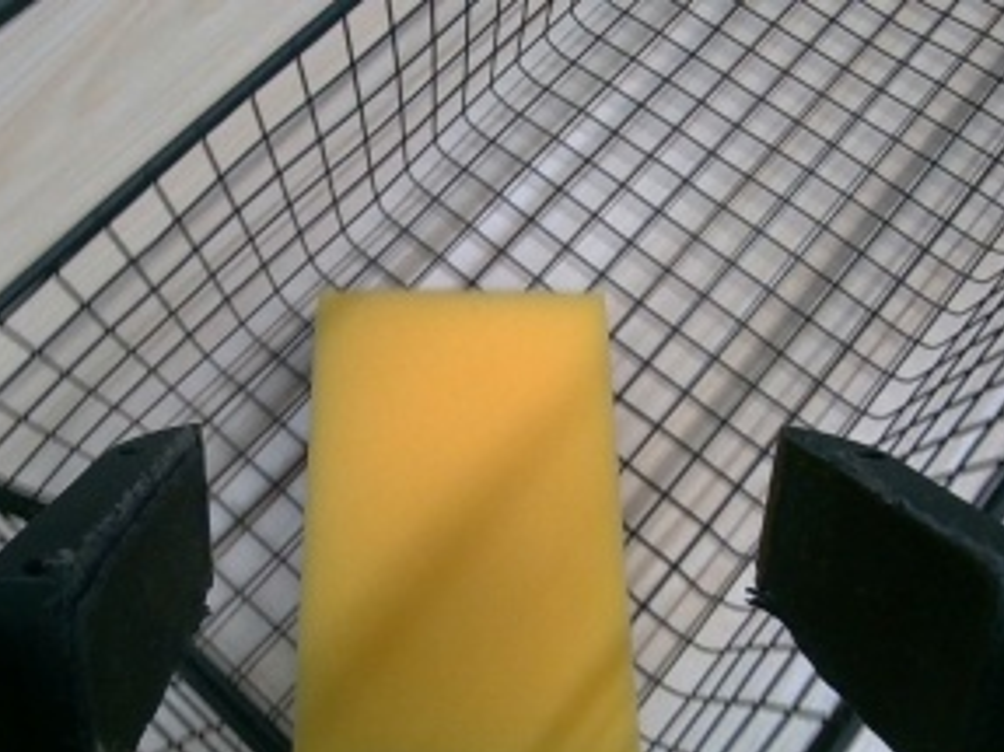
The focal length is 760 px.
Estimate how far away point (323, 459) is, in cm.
16.6
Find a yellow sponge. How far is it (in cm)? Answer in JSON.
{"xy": [467, 540], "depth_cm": 16.0}
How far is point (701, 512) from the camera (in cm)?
19.6
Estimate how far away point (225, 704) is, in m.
0.184
